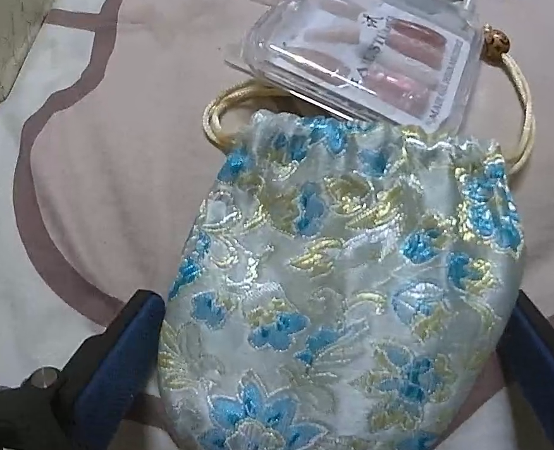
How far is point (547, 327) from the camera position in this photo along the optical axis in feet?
0.25

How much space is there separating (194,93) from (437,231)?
0.312 feet

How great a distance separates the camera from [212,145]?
0.403 ft

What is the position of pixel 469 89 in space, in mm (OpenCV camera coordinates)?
(68, -48, 120)

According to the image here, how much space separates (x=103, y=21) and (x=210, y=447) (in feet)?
0.58

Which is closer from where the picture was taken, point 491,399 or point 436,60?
point 491,399

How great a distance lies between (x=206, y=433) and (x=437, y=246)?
71 millimetres

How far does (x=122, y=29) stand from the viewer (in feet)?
0.49

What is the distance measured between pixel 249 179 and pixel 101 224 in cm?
5.1

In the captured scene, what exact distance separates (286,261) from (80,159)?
0.275 ft

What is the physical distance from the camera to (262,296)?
0.09 meters

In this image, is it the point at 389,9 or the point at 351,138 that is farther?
the point at 389,9

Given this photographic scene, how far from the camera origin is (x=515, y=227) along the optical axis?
8.5 cm

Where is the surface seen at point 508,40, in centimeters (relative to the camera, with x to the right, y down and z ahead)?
(9.1, -7.3, 12.2)

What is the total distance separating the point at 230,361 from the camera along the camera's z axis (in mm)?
86

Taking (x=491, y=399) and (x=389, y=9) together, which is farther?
(x=389, y=9)

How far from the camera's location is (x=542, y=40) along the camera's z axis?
0.13 metres

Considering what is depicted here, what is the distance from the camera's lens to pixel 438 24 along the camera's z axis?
0.412 ft

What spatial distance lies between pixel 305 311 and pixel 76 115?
0.369 feet

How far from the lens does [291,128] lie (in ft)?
0.34

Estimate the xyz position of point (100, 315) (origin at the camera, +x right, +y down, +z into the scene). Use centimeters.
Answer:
(-5.2, 2.7, 10.4)
